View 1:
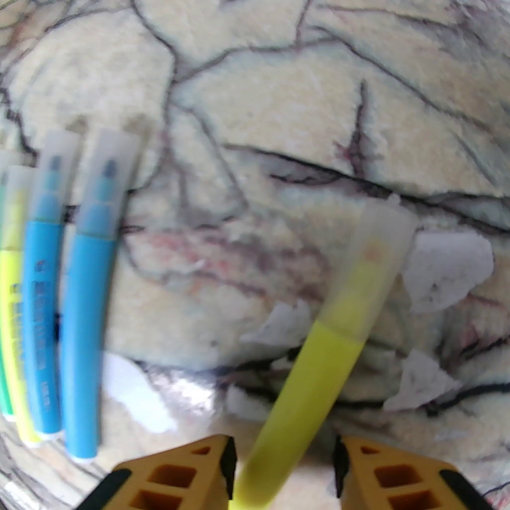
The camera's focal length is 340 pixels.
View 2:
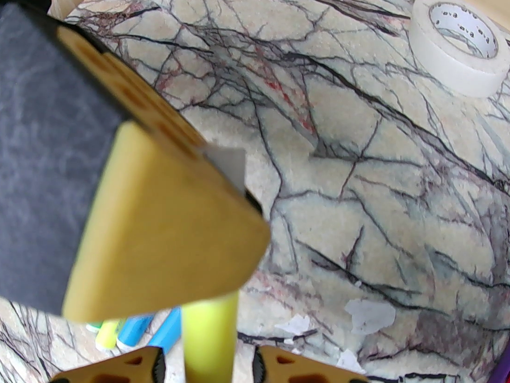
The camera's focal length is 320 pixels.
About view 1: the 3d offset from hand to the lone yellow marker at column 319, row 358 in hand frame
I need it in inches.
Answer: right 0.2, up 0.8, forward 0.3
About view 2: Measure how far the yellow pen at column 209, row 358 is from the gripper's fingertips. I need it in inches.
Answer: 0.4
